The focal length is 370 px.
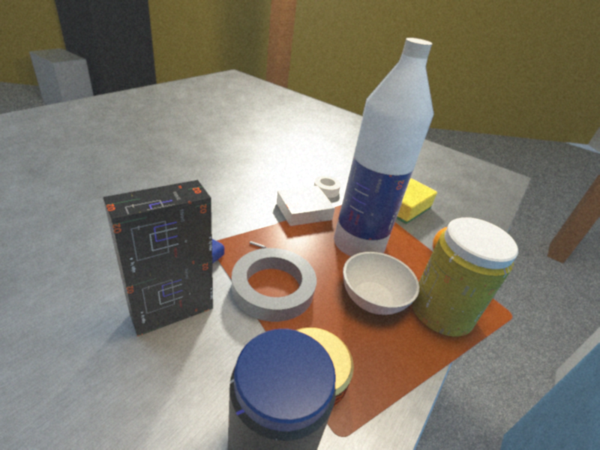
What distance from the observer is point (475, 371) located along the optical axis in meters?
1.543

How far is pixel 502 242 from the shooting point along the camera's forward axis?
43.0 centimetres

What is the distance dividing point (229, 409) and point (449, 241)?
0.300 metres

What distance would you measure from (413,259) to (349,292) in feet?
0.574

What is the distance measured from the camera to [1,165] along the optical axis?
66.4 centimetres

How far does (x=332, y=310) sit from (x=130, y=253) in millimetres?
265

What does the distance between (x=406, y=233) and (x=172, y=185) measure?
1.411ft

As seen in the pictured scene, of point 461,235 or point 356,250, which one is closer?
point 461,235

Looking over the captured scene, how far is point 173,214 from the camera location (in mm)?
355

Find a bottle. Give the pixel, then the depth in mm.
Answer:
(385, 153), 476 mm

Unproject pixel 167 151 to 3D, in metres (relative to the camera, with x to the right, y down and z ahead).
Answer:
(-0.283, -0.158, 0.786)

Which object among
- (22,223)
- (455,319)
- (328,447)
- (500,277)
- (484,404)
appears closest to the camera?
(328,447)

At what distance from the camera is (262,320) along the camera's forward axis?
1.527ft

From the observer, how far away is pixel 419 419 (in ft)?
1.284

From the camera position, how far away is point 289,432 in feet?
0.827

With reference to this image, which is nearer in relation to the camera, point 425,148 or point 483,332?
point 483,332

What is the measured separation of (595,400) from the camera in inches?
34.19

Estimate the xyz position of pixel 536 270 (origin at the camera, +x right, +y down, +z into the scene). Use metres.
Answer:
(1.386, 0.266, 2.149)

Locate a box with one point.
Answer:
(304, 205)
